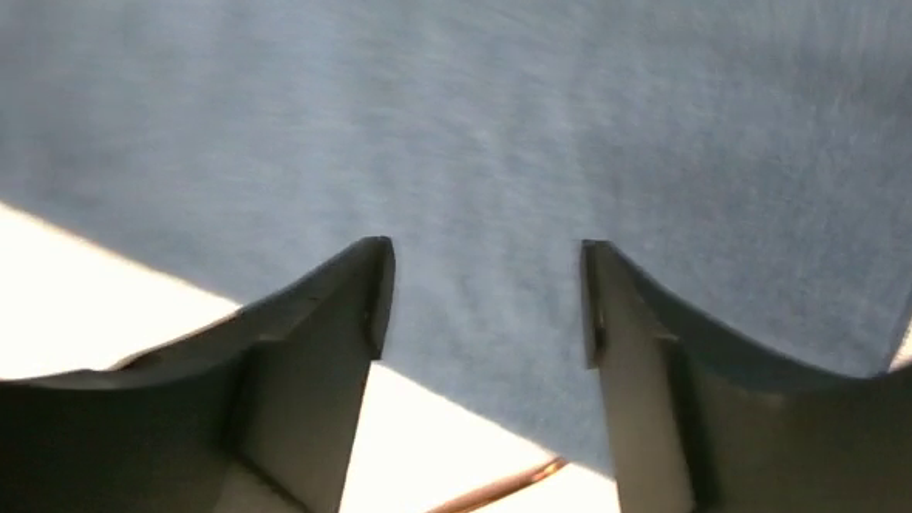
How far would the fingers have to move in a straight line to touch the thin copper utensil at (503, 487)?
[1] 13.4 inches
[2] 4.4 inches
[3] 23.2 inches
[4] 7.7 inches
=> 4
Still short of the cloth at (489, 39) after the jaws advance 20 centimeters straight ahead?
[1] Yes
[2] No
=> 2
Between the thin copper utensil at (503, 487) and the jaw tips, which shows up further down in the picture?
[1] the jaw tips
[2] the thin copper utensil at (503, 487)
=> 2
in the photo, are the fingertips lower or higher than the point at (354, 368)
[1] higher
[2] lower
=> 1
